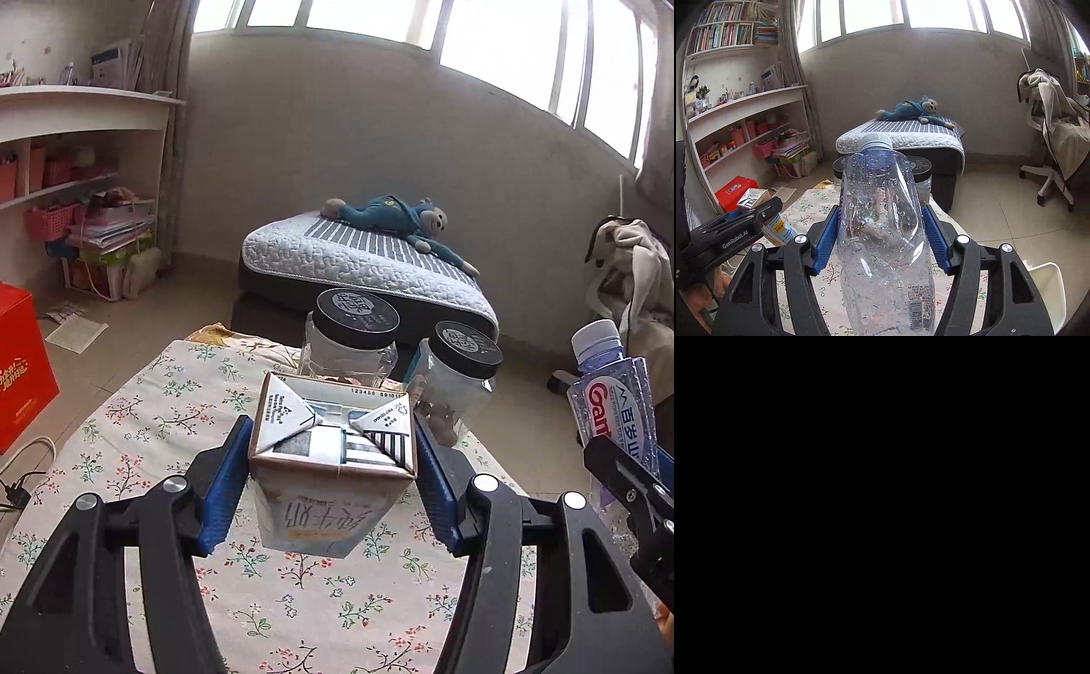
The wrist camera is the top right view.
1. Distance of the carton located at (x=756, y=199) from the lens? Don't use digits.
thirteen centimetres
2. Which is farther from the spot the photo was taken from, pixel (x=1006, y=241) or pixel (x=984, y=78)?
pixel (x=984, y=78)
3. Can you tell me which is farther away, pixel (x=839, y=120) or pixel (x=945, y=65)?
pixel (x=839, y=120)
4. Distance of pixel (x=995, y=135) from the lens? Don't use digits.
one hundred one centimetres
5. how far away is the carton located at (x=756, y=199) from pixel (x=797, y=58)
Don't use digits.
one hundred thirty-seven centimetres
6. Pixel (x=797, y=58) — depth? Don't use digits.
ninety-four centimetres
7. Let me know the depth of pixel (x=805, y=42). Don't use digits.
one hundred two centimetres
